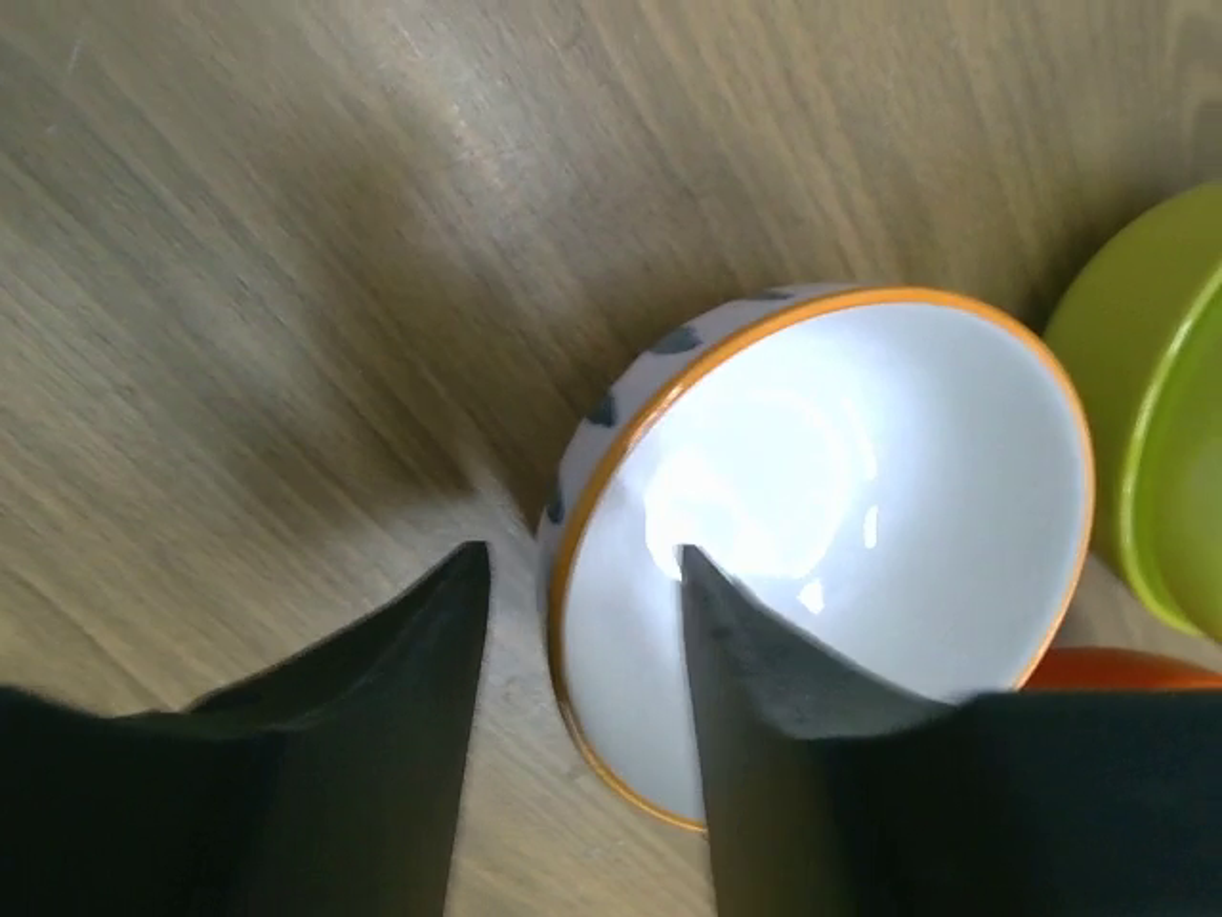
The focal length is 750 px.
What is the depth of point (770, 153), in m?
0.16
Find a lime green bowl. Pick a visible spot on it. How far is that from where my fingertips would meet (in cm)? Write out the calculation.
Where the fingertips would meet: pixel (583, 562), depth: about 14.9 cm
Lime green bowl: pixel (1146, 440), depth: about 14.3 cm
Forward = object depth - fingertip depth = 14.3 - 14.9 = -0.6 cm
Right of the fingertips: about 10.9 cm
Down from the fingertips: about -2.4 cm
Distance = sqrt(forward^2 + right^2 + down^2) = sqrt((-0.6)^2 + 10.9^2 + (-2.4)^2) = 11.2 cm
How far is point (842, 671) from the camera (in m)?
0.08
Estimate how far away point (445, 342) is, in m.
0.15
